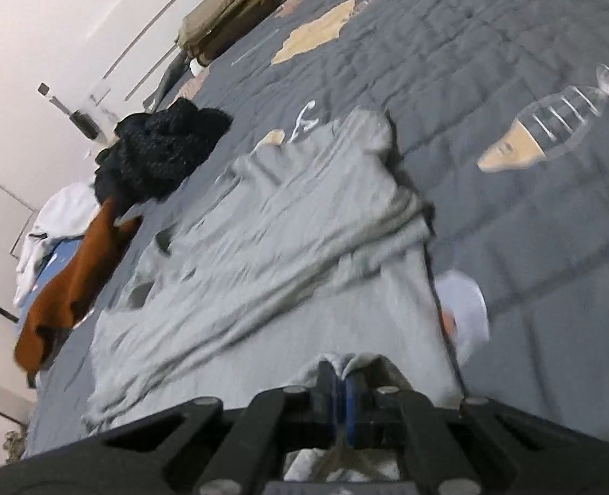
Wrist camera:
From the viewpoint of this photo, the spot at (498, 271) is 21.5 centimetres away.
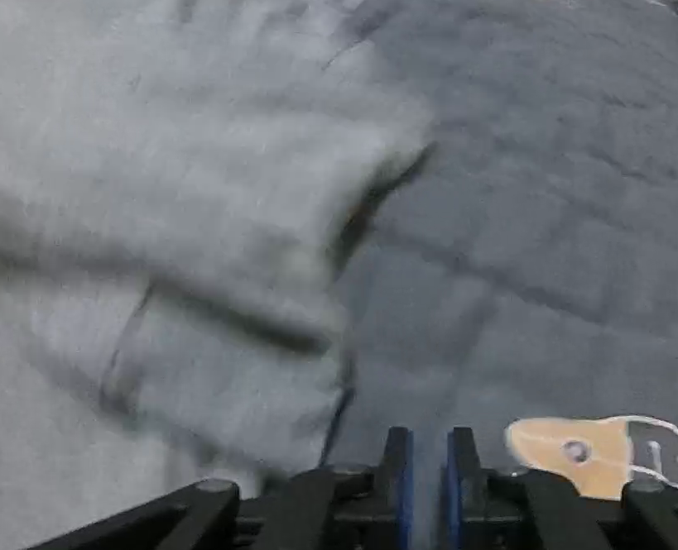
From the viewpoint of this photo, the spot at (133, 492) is 14.0 centimetres away.
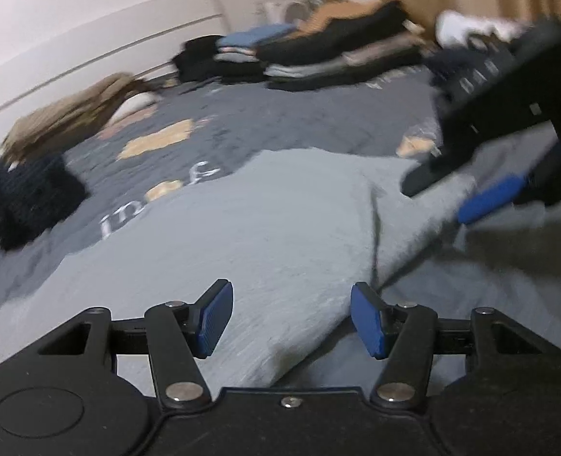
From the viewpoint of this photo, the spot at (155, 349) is 7.8 centimetres away.
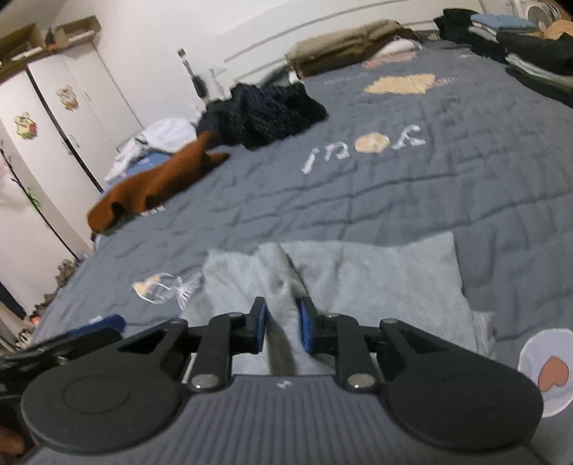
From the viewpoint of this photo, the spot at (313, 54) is 106.7 centimetres away.
